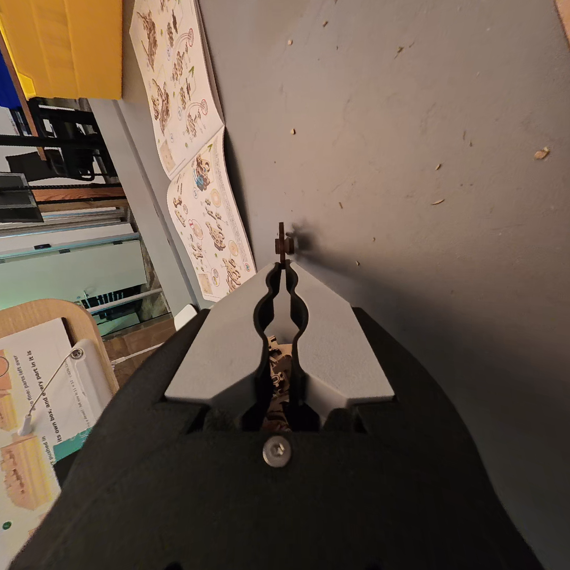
Q1. What's the camera depth reading for the open instruction booklet near (x=196, y=172)? Give it in cm. Digits only.
A1. 21.8

Q2. Is point (x=389, y=183) located more distant from the camera compared to point (x=238, y=354)? Return a boolean.
A2. True

Q3. What is the depth value of the grey table near (x=416, y=130)? Give it in cm. Digits only.
A3. 9.2

Q4. So how far away from us is point (x=31, y=437) in this picture? Give it in cm. Digits only.
A4. 24.8

